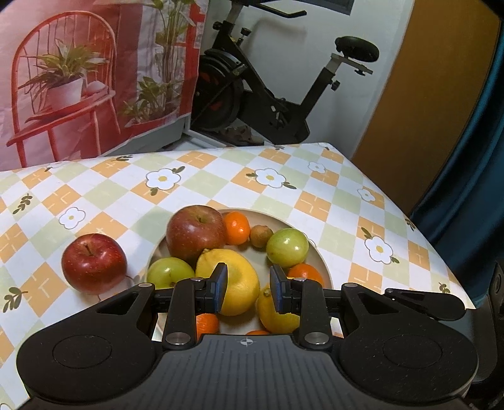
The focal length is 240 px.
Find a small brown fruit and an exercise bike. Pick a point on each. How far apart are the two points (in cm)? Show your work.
Small brown fruit: at (261, 234), depth ~ 26.7 cm
Exercise bike: at (221, 100), depth ~ 119.6 cm
Gap across the image ~ 66.9 cm
Depth gap = 119.6 - 26.7 = 92.9 cm
Straight-line distance = sqrt(gap across the image**2 + depth gap**2) = sqrt(66.9**2 + 92.9**2) = 114.5 cm
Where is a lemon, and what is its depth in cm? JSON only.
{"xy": [242, 291], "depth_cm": 18.8}
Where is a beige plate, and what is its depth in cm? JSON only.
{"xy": [242, 323], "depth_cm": 21.1}
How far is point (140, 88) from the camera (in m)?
0.819
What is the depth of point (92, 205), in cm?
28.0
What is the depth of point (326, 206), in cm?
37.0
